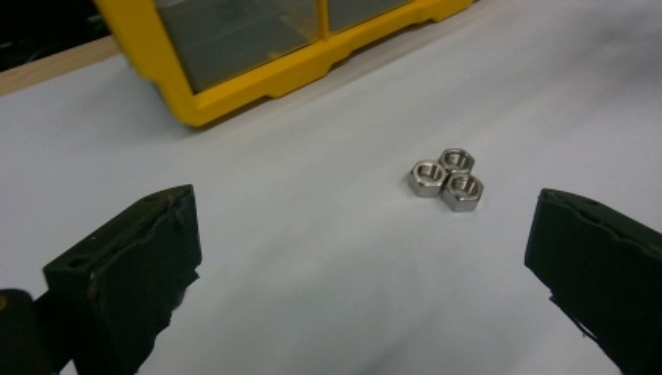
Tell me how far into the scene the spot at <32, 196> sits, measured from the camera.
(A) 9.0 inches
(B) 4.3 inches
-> A
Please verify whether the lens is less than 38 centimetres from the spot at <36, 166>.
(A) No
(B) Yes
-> B
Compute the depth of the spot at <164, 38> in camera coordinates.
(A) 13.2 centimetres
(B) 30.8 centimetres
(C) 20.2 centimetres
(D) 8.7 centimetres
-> C
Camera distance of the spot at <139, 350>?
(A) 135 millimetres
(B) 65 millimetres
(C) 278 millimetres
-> B
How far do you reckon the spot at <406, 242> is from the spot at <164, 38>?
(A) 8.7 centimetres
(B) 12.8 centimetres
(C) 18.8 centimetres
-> C
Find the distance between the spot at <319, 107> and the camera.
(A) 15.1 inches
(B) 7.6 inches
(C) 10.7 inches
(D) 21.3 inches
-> C
